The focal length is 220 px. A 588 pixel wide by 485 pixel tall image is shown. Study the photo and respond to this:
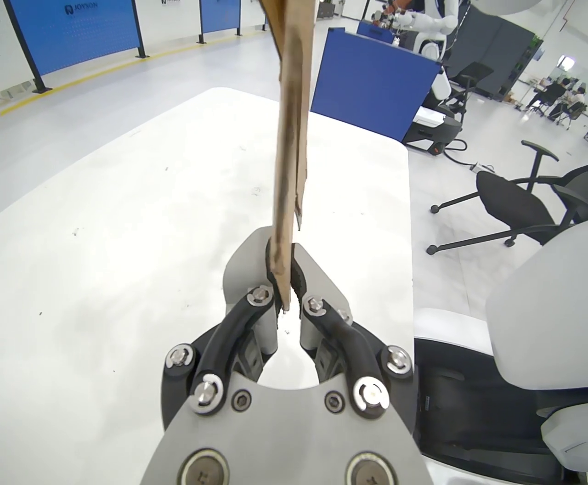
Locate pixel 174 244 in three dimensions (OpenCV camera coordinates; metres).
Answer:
(-0.151, -0.006, 0.295)

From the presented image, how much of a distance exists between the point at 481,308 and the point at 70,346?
159.3 centimetres

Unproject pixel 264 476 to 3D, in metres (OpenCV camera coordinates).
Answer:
(-0.005, 0.051, 0.046)

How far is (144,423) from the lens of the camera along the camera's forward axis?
17.7cm

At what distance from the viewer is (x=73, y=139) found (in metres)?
1.454

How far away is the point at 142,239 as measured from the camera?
0.955 ft

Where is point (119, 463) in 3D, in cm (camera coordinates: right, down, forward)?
(-13.4, 17.2, 15.7)

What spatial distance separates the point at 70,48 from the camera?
1949 millimetres

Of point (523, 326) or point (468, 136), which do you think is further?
point (468, 136)

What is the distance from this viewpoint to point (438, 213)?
1598mm

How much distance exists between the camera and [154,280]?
258 millimetres

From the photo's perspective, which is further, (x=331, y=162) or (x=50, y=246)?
(x=331, y=162)

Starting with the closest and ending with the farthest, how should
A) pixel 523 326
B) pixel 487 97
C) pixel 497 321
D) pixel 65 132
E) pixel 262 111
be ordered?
1. pixel 523 326
2. pixel 497 321
3. pixel 262 111
4. pixel 65 132
5. pixel 487 97

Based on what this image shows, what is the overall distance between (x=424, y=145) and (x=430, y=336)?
2.309 metres

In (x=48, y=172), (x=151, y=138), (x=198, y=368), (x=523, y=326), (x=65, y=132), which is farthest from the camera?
(x=65, y=132)

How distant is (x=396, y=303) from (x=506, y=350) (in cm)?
14.6

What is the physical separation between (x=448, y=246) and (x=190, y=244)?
1.401 metres

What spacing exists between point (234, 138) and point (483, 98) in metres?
6.479

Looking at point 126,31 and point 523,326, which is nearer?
point 523,326

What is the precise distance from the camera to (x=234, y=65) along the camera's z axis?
9.772 ft

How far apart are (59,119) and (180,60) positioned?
199.5 cm

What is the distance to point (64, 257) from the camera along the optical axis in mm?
257

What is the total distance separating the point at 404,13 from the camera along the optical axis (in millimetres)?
1555
